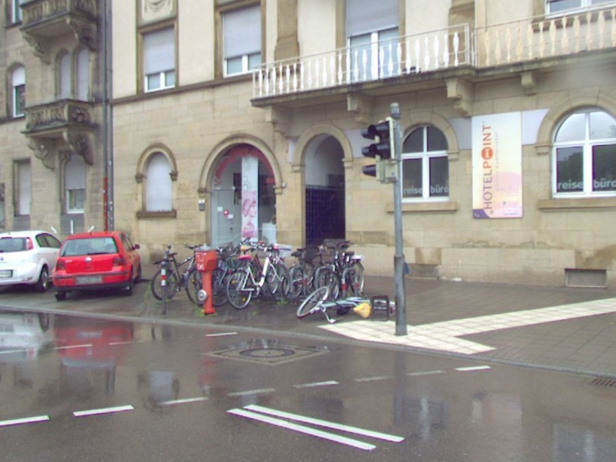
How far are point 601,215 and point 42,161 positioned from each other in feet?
61.6

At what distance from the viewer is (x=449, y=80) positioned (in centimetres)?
1475

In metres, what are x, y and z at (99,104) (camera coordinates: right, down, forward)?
(-7.14, -4.22, 23.15)

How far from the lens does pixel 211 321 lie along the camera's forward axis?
1182 centimetres

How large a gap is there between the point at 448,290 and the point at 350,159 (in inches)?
160

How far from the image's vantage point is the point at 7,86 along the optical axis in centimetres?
2671

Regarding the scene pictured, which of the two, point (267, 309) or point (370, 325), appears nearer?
point (370, 325)

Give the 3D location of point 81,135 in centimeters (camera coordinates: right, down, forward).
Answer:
(-770, -316, 2297)

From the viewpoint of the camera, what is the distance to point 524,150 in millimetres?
14658

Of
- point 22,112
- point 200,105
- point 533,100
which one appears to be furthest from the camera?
point 22,112

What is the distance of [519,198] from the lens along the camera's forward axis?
1471 centimetres

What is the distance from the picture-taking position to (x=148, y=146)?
2171 cm

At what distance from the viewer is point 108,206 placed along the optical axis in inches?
900

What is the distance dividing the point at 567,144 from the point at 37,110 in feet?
57.6

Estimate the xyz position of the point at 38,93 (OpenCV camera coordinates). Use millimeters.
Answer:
(-10087, -5027, 25316)

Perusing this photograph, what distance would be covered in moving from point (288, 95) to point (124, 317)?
7.30 m

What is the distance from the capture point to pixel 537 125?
14.5 m

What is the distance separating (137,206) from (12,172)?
761 cm

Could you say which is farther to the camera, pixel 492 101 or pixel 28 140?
pixel 28 140

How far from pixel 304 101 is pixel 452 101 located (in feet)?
12.1

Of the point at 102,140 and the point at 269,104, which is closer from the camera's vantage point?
the point at 269,104

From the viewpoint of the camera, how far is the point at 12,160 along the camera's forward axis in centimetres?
2646

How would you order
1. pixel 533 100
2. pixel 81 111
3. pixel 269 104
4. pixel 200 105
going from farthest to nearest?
pixel 81 111, pixel 200 105, pixel 269 104, pixel 533 100
